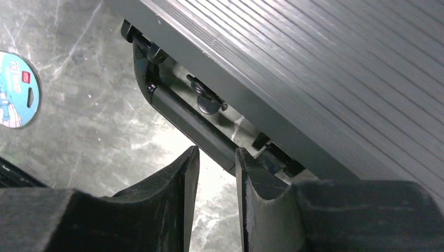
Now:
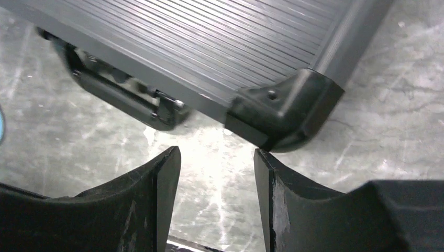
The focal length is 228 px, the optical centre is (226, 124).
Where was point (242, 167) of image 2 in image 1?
hidden
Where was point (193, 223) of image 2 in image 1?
out of view
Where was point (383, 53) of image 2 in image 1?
out of view
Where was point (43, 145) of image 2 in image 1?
[80, 141]
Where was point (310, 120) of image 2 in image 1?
moved
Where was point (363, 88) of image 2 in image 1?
out of view
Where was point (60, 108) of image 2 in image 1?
[113, 106]
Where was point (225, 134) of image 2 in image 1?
hidden
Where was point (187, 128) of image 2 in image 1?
hidden
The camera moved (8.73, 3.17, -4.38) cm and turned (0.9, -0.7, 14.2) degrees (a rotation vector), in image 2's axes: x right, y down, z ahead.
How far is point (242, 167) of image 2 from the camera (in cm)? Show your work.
In image 1: hidden, so can't triangulate
Depth by eye: about 22.9 cm
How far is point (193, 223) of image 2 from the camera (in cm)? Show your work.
In image 1: out of view, so can't triangulate
Depth by eye: about 25.0 cm
